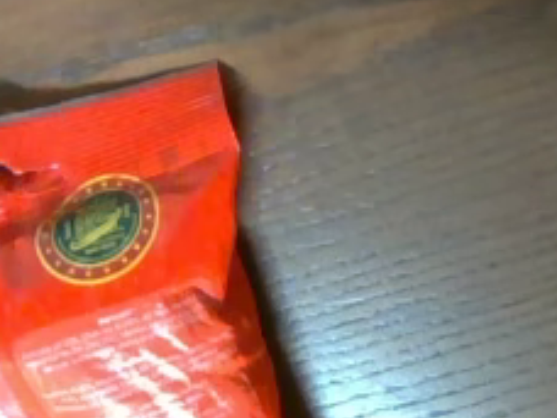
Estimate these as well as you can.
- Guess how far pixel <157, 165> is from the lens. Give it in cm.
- ~19.1 cm
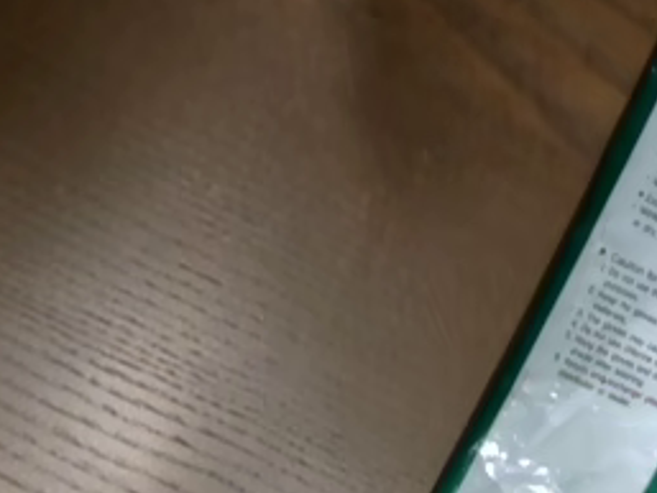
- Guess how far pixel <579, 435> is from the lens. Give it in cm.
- ~22.8 cm
